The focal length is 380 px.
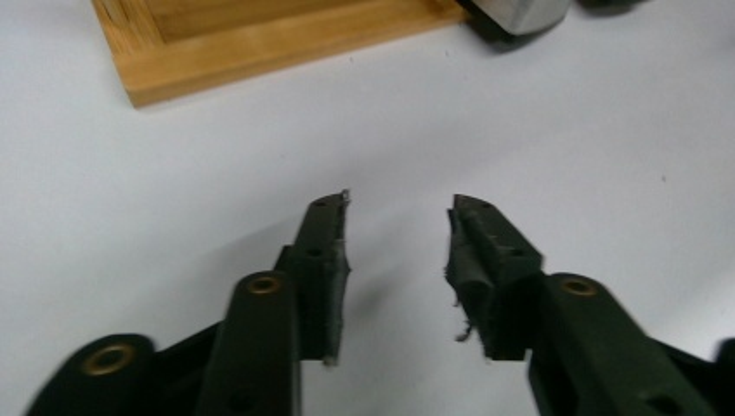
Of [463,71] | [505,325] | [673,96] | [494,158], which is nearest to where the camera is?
[505,325]

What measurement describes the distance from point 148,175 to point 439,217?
0.113 meters

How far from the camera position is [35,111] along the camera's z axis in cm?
14.1

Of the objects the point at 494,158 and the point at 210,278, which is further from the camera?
the point at 494,158

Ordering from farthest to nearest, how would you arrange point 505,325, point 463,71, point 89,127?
point 463,71 > point 89,127 > point 505,325

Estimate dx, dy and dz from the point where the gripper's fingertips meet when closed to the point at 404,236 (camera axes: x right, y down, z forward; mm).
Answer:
(4, 5, 34)

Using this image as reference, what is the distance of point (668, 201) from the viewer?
0.180 m

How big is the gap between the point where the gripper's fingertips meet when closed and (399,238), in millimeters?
34

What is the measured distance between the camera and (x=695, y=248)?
170mm

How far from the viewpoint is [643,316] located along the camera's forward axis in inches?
5.93

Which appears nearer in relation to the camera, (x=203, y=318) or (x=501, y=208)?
(x=203, y=318)

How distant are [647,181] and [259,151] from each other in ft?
0.605

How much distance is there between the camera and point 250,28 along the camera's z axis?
16.6 centimetres

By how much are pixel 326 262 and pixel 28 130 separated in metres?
0.139

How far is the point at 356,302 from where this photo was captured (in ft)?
0.434

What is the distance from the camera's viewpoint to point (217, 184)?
142mm

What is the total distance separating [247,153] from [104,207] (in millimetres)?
53

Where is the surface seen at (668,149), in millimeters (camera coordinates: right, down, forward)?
(159, -30, 195)

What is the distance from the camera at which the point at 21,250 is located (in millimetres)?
120

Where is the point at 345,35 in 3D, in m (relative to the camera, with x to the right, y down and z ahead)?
(-0.009, -0.080, 0.175)

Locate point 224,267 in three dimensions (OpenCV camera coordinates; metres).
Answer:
(-0.049, 0.021, 0.129)

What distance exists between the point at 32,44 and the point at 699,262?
0.301 meters

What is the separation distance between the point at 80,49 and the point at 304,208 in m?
0.118

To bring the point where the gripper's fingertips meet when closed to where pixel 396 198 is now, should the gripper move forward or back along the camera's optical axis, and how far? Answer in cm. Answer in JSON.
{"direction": "forward", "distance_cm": 4.1}

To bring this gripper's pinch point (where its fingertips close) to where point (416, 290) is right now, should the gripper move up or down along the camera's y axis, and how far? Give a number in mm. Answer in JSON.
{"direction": "down", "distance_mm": 24}

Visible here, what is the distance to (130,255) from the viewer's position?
0.411 ft

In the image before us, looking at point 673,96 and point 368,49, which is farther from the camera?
point 673,96
